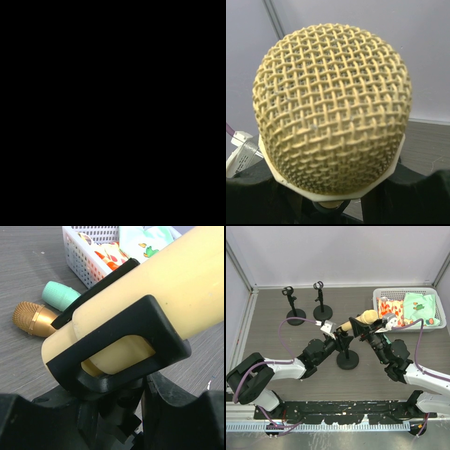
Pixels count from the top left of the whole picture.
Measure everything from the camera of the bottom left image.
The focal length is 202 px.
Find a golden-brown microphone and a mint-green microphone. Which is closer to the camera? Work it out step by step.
Golden-brown microphone: at (31, 318), depth ≈ 28.4 cm
Mint-green microphone: at (59, 295), depth ≈ 33.6 cm
Comparison: 28.4 < 33.6
Answer: golden-brown microphone
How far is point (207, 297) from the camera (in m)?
0.061
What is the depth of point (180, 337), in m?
0.064
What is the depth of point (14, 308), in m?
0.331
